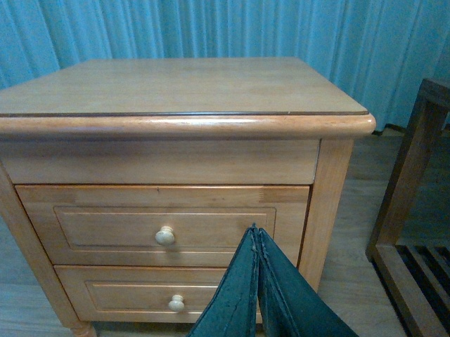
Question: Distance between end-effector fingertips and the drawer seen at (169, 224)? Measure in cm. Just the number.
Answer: 28.9

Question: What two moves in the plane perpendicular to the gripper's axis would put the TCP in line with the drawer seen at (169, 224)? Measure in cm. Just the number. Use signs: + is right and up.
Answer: (-8.4, -17.8)

